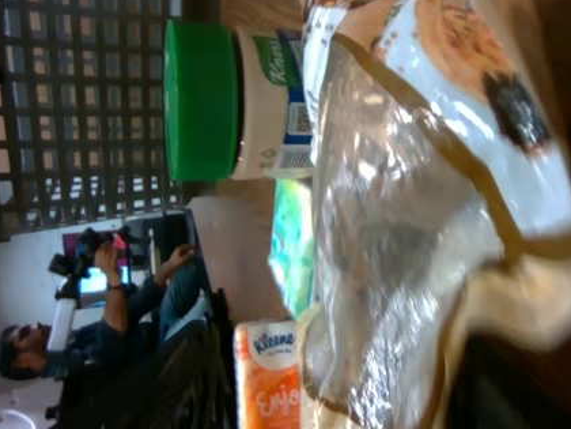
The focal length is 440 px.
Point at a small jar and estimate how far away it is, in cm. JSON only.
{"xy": [239, 134], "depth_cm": 17.6}
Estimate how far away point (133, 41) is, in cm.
49.8
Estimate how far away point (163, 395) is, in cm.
6.8
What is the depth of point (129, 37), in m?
0.49
